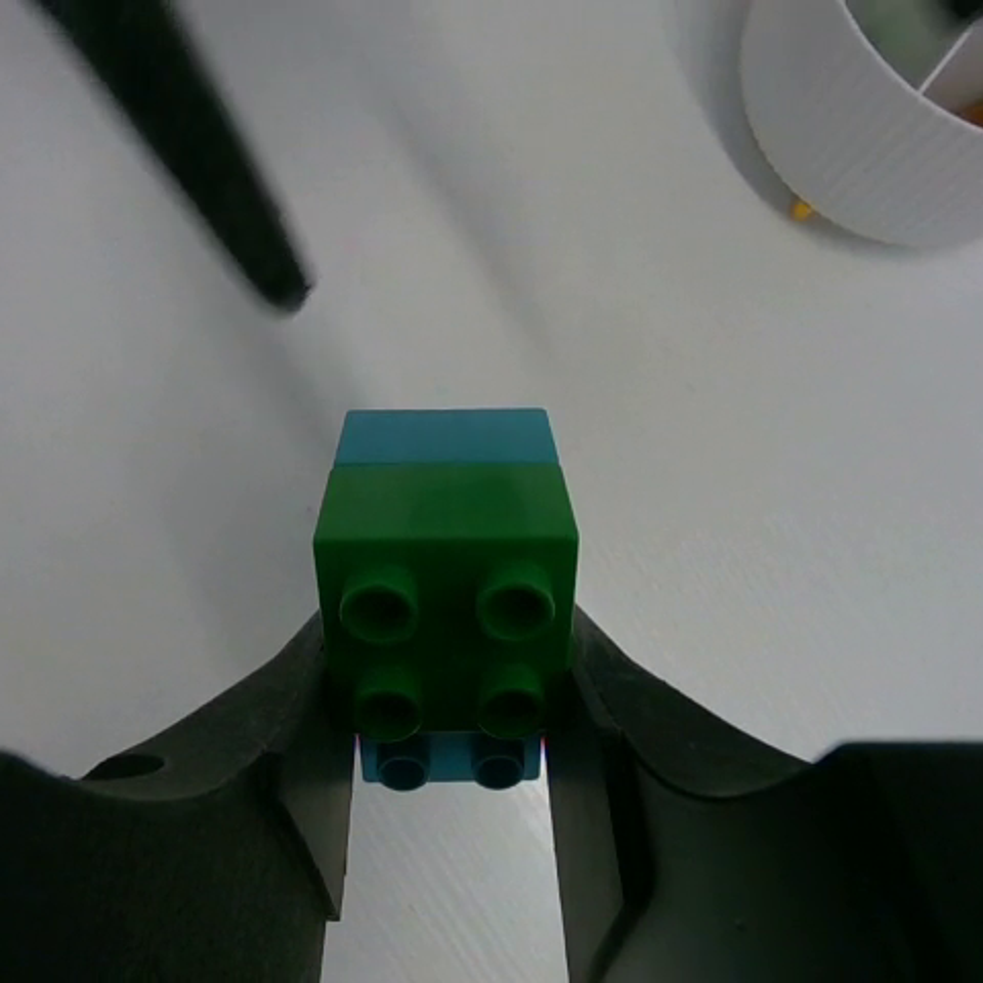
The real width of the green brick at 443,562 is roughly 3.2 cm.
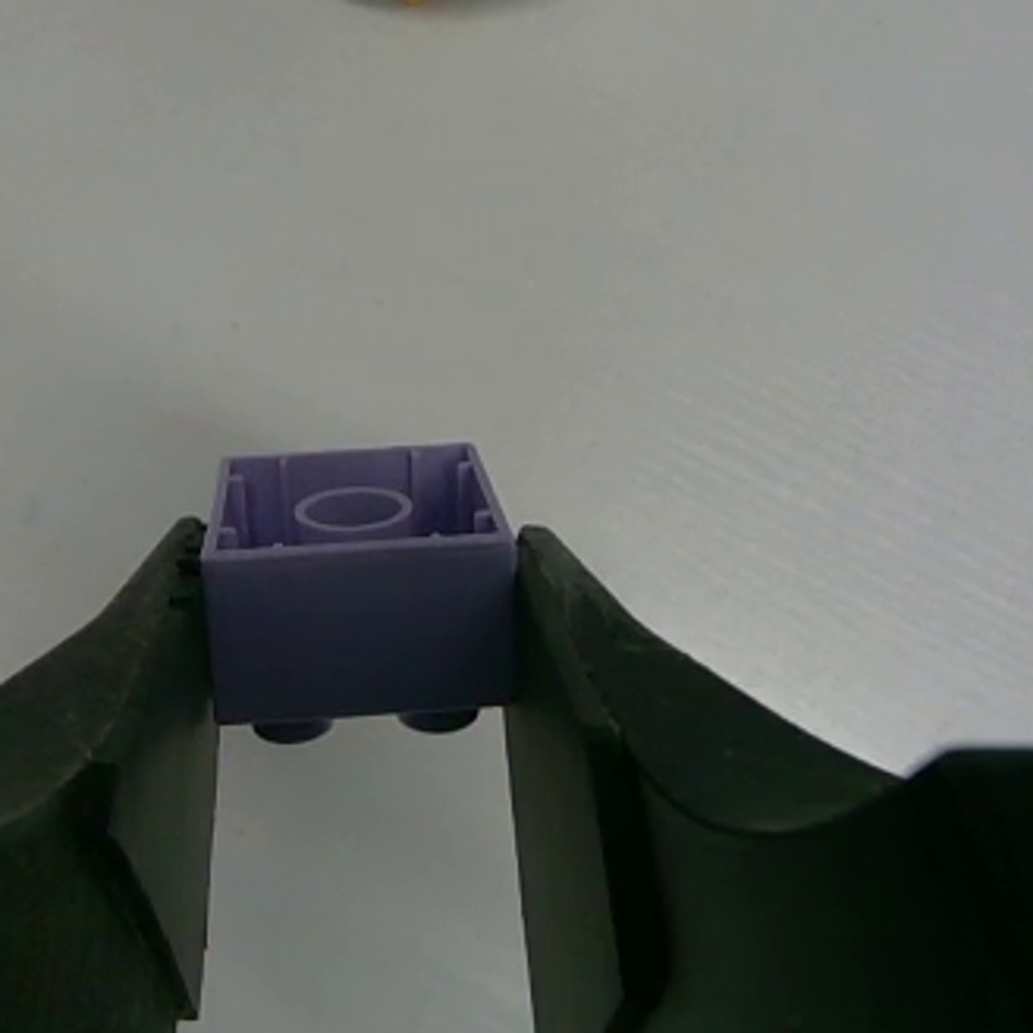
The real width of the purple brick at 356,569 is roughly 3.1 cm.
